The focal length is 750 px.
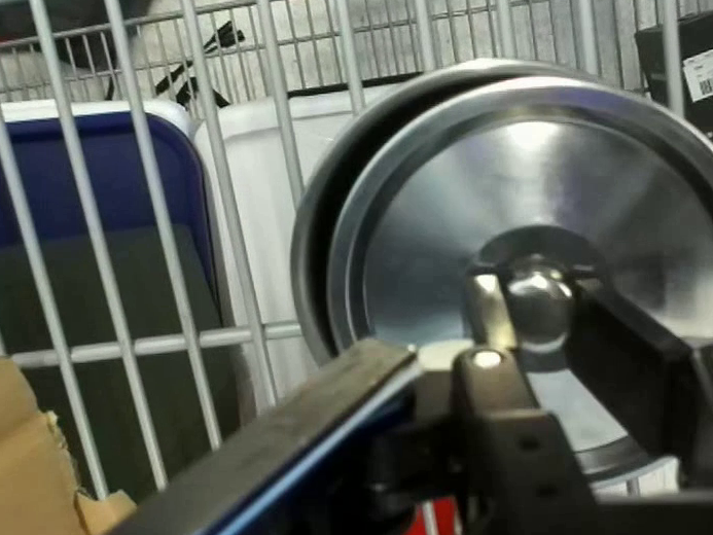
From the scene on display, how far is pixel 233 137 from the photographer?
2.083ft

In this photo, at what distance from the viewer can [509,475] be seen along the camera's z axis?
8.9 cm

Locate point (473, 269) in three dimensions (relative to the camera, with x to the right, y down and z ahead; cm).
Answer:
(2.8, 0.0, 17.8)

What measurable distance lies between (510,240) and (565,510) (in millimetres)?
102

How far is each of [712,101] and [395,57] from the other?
34.5cm

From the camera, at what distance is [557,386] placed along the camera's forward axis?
0.181 metres

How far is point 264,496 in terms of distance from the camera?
0.093 m

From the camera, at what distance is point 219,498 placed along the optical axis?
9.3 cm

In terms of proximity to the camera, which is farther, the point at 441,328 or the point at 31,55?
the point at 31,55

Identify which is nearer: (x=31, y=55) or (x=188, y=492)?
(x=188, y=492)

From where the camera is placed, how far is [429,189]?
17.6 centimetres

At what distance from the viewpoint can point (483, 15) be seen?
31.39 inches

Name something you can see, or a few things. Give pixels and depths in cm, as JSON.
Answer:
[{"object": "lid", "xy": [540, 179], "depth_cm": 17.3}]

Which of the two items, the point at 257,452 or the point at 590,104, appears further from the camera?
the point at 590,104

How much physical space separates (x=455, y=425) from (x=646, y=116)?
91mm

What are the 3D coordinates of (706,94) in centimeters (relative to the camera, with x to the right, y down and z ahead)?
(30.3, -15.1, 63.0)

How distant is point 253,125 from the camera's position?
630 mm

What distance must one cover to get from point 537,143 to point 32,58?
34.46 inches
